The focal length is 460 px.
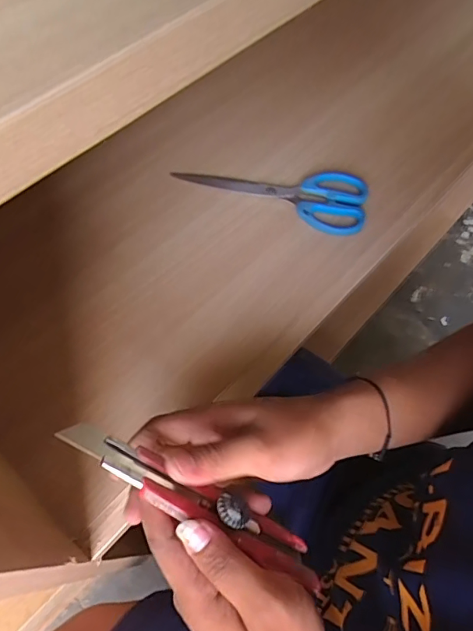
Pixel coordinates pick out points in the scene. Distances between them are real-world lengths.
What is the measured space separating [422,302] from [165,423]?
0.86 m

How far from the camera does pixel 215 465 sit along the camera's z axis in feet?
0.83

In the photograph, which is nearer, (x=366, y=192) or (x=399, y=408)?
(x=399, y=408)

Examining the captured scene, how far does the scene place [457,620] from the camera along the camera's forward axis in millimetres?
225

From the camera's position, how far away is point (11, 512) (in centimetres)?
27.7

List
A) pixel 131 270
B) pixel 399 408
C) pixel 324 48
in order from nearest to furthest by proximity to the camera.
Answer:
pixel 399 408 → pixel 131 270 → pixel 324 48

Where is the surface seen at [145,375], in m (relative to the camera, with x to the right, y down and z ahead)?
(-0.078, 0.052, 0.391)

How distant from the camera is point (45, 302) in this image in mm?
421

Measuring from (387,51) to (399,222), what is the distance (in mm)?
318

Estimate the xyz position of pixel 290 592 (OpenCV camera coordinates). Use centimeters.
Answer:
(2.9, 14.8, 24.4)

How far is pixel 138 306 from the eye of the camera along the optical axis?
420mm

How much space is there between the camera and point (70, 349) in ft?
1.32

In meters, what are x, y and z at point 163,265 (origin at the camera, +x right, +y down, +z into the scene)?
(-0.070, -0.049, 0.439)

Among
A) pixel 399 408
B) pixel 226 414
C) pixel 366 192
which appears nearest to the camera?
pixel 226 414

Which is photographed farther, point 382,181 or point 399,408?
point 382,181

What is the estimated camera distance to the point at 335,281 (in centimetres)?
44.8

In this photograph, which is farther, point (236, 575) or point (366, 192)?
point (366, 192)

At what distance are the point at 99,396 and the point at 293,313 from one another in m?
0.19

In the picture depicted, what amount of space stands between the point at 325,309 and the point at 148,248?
18.1 cm

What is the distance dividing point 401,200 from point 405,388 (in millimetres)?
254

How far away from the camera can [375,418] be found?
30.8cm

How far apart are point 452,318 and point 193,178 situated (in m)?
0.74

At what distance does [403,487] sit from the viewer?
40.7cm
